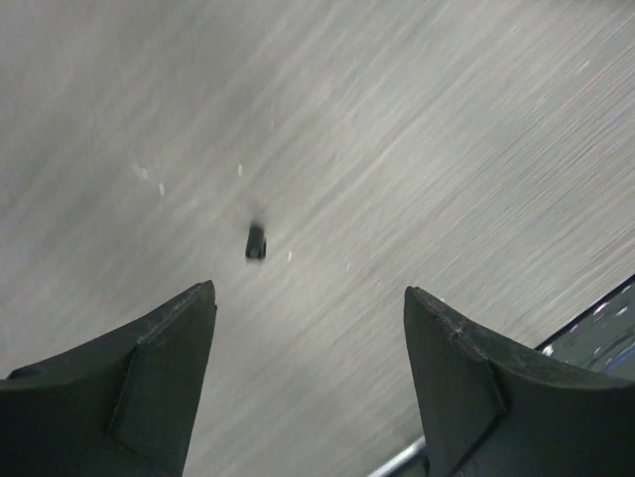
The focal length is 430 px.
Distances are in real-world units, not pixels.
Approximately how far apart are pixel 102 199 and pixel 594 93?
0.349 meters

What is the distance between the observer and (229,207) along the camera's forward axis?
0.305 metres

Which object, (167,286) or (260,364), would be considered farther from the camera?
(260,364)

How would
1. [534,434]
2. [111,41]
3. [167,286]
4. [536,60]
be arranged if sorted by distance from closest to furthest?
[534,434] < [111,41] < [536,60] < [167,286]

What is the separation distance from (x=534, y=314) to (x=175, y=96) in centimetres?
32.8

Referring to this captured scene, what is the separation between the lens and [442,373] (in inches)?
4.11

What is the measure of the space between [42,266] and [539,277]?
1.264ft

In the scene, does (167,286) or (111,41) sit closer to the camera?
(111,41)

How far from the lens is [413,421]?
0.398 metres

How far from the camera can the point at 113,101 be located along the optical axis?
10.73 inches

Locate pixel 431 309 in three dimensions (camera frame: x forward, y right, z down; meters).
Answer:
(0.116, 0.031, 0.019)

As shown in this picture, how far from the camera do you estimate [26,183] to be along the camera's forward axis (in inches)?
11.32

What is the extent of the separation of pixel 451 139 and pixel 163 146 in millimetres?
197

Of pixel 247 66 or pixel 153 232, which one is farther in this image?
pixel 153 232

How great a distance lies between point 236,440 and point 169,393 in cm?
32.7

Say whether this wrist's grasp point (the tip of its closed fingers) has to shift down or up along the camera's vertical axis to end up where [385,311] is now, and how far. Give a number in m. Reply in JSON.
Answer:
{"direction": "down", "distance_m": 0.041}

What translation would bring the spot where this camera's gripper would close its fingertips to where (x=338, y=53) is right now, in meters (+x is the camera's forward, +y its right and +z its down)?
(0.123, 0.017, -0.136)

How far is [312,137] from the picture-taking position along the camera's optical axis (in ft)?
0.955

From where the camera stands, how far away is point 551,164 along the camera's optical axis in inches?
12.29

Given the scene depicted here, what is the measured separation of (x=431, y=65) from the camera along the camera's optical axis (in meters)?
0.279

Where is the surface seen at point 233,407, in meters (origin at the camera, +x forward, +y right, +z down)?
(0.375, -0.074, 0.149)

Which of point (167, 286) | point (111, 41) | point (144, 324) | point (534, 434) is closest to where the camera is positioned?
point (534, 434)

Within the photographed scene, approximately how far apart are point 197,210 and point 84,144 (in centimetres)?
8.4

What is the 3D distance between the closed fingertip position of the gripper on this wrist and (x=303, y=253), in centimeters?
17.5

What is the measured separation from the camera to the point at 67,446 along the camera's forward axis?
6.1 centimetres

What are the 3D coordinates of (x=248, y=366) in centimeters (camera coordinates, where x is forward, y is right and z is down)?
(35.9, -5.8, 10.7)

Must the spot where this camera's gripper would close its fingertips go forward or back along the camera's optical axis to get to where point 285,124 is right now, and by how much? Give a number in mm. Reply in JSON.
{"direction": "forward", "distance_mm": 137}
